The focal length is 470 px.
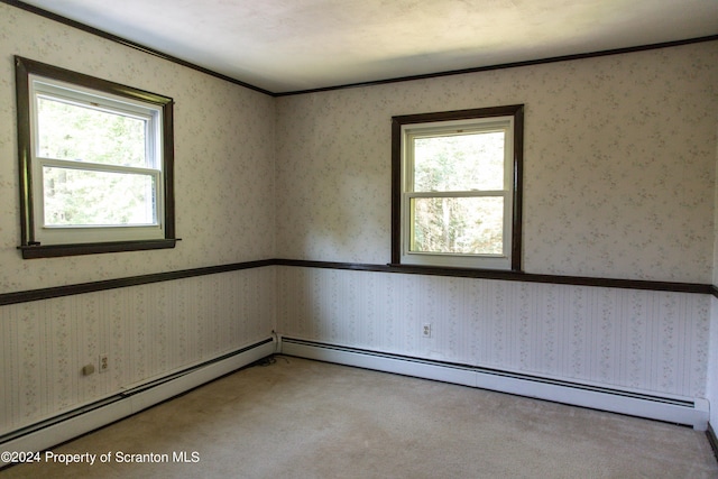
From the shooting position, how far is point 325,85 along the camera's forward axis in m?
4.26

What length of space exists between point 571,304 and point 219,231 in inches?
113

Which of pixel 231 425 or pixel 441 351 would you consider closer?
pixel 231 425

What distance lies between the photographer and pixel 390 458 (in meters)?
2.65

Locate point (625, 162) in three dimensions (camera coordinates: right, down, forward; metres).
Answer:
(1.86, -0.54, 3.25)

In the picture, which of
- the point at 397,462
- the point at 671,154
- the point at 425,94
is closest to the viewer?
the point at 397,462

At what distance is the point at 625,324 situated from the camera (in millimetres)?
3295

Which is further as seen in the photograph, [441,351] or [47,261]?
[441,351]

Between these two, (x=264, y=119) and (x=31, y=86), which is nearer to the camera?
(x=31, y=86)

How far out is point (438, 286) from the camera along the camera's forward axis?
3.90 metres

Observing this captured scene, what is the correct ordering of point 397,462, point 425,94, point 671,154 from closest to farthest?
point 397,462
point 671,154
point 425,94

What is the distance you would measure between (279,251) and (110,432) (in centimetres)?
218

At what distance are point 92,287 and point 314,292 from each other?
1993mm

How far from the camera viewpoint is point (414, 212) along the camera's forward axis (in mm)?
4043

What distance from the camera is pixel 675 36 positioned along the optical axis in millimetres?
2998

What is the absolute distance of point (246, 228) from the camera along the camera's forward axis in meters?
4.28

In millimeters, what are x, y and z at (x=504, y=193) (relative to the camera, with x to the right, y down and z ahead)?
(1139, -361, 3652)

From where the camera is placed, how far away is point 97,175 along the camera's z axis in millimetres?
3033

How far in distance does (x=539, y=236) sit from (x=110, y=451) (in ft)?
10.4

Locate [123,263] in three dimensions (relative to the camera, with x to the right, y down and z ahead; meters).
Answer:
(-1.59, 0.16, 3.15)

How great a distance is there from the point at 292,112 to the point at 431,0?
225 centimetres

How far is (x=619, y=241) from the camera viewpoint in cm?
329

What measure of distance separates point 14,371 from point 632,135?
4.13 meters
